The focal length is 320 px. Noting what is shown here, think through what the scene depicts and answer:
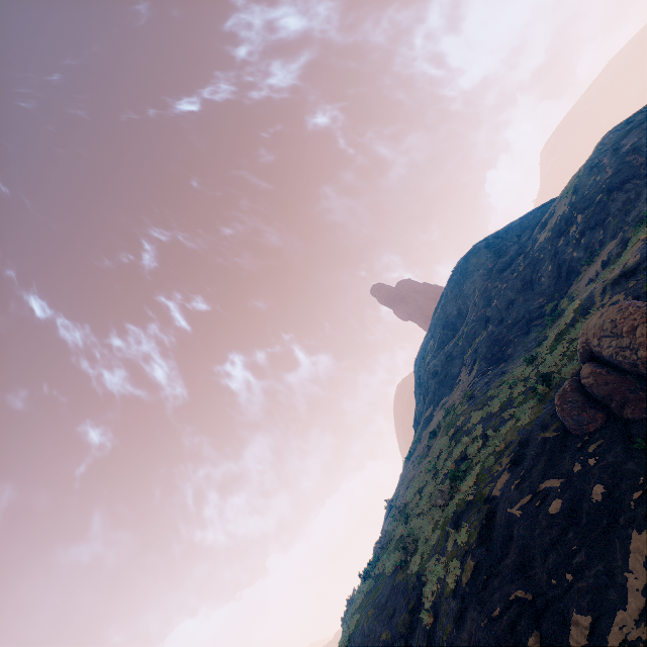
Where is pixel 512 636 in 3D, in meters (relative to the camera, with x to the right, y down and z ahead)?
(4.41, 7.31, 7.56)

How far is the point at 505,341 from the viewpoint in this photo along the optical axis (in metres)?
27.1

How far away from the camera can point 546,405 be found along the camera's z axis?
41.3 ft

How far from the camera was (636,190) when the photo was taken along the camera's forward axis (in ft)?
68.8

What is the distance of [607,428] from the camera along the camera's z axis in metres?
9.30

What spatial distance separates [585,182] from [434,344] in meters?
26.7

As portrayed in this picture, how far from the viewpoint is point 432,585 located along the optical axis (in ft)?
36.3

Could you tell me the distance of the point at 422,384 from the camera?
149 ft

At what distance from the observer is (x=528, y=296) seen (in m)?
28.0

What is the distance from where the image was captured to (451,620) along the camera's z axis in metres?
9.30

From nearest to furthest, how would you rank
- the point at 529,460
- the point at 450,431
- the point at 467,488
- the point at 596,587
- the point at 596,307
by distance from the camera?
the point at 596,587 → the point at 529,460 → the point at 467,488 → the point at 596,307 → the point at 450,431

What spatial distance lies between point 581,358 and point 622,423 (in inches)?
104

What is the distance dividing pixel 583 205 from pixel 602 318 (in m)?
21.5

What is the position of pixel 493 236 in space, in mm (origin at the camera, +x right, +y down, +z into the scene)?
(24189, -12417, 45938)

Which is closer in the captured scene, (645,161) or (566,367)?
(566,367)

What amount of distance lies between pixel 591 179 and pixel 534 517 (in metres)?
28.9

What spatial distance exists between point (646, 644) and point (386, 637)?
377 inches

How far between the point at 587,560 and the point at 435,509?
8.16 m

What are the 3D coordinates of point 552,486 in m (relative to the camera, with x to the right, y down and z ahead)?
(6.59, 4.70, 9.30)

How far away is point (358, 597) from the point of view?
15.8 meters

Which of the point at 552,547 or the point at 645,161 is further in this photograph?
the point at 645,161

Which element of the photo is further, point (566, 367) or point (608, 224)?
point (608, 224)

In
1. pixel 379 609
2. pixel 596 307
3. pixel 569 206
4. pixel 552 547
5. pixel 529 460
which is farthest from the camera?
pixel 569 206
